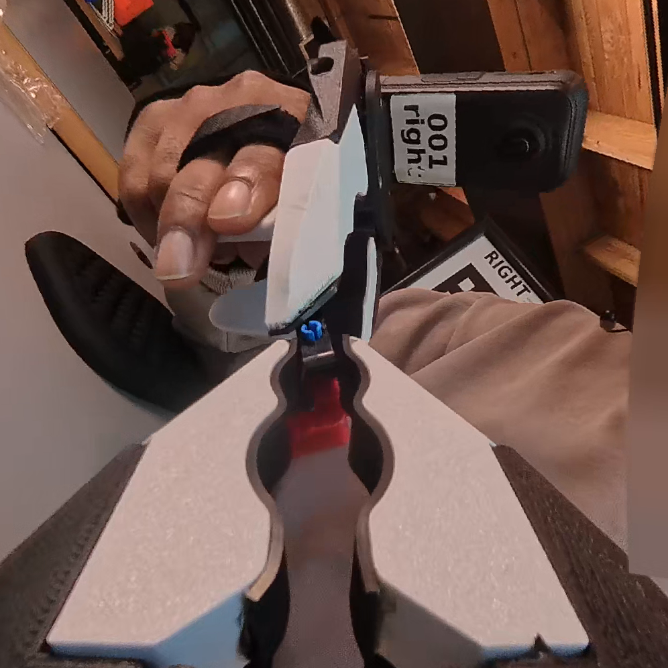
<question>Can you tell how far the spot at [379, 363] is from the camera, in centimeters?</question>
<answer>about 12.0 centimeters</answer>
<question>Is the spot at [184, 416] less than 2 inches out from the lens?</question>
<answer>no</answer>
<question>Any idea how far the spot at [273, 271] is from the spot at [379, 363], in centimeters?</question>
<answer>about 3.9 centimeters</answer>
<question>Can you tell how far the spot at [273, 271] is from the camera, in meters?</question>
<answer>about 0.140 meters</answer>
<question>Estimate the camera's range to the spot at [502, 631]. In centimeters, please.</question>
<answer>about 6.2 centimeters</answer>
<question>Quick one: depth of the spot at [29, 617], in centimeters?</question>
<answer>about 6.2 centimeters</answer>
